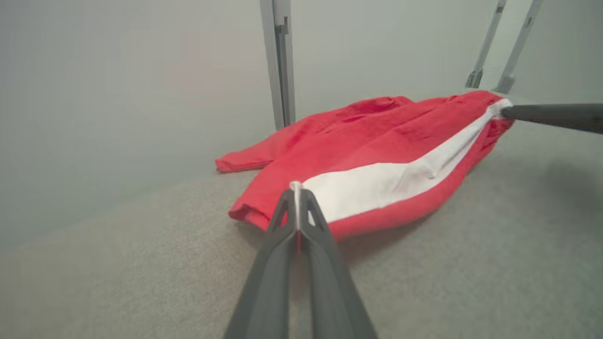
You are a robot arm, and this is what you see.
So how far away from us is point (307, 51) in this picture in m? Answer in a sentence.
Seen from the camera, point (307, 51) lies at a depth of 0.585 m.
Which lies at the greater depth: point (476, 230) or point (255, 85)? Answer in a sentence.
Seen from the camera, of point (476, 230) and point (255, 85) the further one is point (255, 85).
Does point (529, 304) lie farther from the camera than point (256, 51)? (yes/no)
no
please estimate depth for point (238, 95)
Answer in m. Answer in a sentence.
In camera coordinates, point (238, 95) has a depth of 0.533 m.
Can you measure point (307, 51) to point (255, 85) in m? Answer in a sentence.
Going straight from point (307, 51) to point (255, 85) covers 0.166 m.
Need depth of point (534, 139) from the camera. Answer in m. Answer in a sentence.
The range from the camera to point (534, 139) is 0.302 m.
